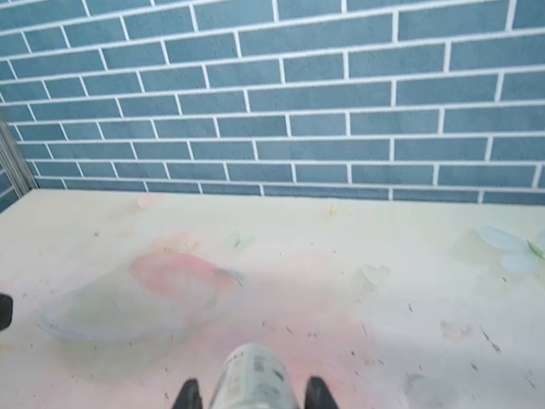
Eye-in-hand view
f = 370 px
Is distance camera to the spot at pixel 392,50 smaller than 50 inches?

yep

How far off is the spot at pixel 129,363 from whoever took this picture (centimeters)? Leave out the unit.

41.1

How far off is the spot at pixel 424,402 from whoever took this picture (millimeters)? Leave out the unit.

347

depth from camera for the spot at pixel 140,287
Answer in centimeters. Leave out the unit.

50.2

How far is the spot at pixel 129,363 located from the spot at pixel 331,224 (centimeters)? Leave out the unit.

31.6

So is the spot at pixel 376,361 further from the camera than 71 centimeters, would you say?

nope

